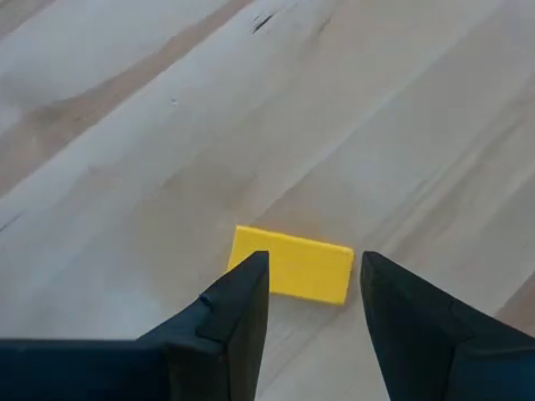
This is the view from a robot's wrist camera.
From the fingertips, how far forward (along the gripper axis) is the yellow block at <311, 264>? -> approximately 66 millimetres
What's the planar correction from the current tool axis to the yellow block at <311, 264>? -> right 2 millimetres; down 35 millimetres
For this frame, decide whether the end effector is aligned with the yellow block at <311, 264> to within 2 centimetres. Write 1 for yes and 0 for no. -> 0
